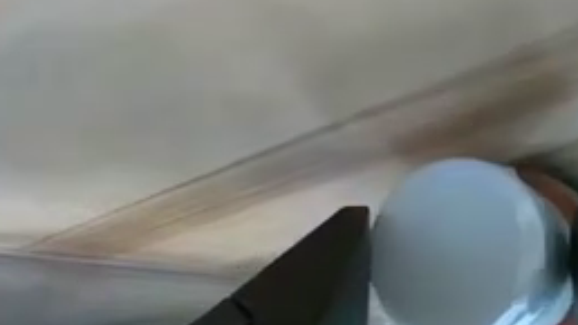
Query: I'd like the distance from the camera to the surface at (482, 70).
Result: Roughly 8.4 centimeters
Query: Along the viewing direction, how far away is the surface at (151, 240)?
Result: Roughly 12.6 centimeters
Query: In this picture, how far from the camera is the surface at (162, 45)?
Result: Roughly 6.8 centimeters
